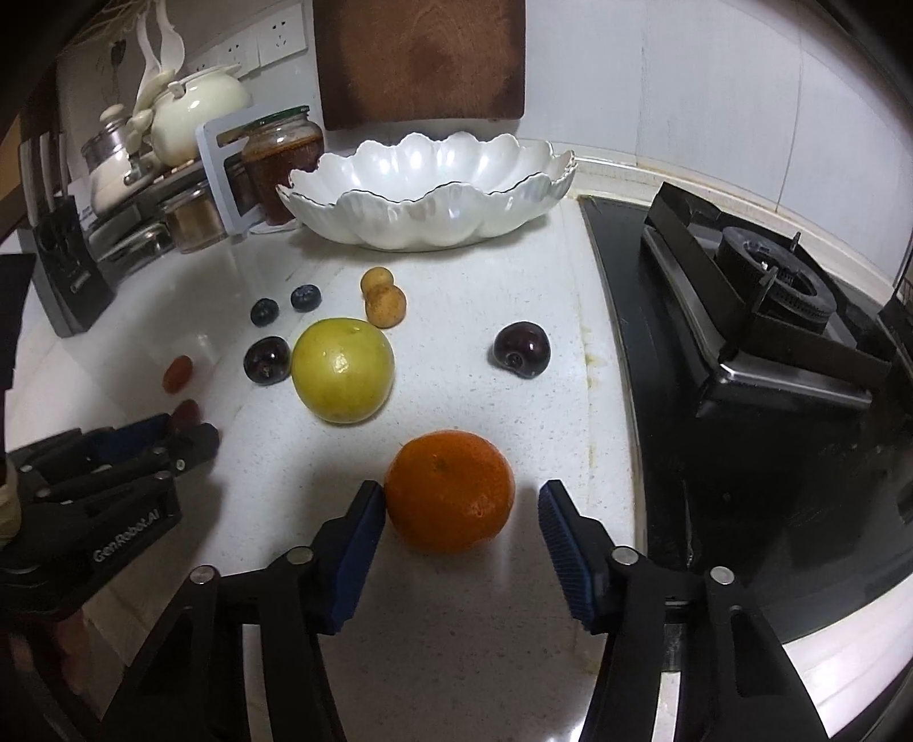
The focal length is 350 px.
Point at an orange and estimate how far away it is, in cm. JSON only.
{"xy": [449, 491], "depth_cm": 10.5}
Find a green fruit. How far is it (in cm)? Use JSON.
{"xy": [343, 370], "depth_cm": 13.7}
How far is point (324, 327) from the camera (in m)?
0.14
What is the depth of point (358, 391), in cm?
14.1
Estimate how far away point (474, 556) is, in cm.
12.3
